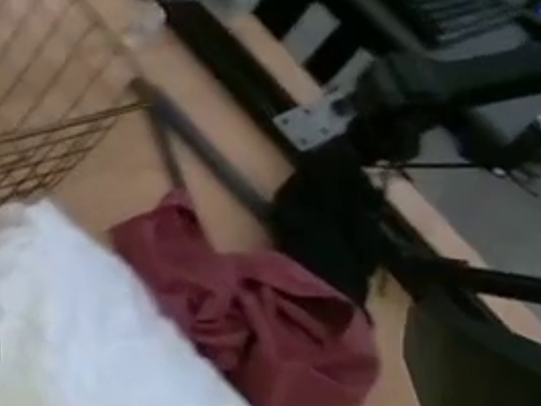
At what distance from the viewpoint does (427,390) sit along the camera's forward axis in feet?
0.349

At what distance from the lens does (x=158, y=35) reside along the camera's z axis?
770mm

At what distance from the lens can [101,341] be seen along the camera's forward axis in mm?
382

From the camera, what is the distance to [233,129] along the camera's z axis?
0.746 m

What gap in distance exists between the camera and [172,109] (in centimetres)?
68.4

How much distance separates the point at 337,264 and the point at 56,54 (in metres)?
0.345

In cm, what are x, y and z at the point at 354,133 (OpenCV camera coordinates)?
(8.5, -7.5, 74.4)

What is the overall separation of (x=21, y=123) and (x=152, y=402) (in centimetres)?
29.6

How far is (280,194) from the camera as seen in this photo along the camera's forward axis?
67.1 centimetres

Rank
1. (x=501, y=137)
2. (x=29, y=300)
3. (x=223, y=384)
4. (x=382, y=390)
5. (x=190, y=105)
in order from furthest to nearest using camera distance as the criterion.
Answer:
(x=501, y=137) > (x=190, y=105) > (x=382, y=390) > (x=223, y=384) > (x=29, y=300)

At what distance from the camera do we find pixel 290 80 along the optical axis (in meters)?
0.888

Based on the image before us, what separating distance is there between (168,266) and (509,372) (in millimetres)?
399

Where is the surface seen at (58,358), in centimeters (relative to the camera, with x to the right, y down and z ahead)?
(-11.8, 8.7, 35.2)

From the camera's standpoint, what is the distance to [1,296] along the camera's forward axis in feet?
1.168

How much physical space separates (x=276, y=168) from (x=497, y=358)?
25.97 inches

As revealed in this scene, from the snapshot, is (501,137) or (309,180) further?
(501,137)

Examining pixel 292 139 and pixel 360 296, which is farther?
pixel 292 139

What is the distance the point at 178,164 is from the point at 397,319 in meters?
0.276

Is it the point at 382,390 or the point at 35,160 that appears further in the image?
the point at 382,390

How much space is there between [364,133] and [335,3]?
17.15 inches

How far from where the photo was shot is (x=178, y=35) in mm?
795

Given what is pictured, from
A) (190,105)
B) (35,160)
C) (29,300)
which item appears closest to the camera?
(29,300)

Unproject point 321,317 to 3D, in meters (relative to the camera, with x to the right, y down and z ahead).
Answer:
(0.037, 0.089, 0.529)
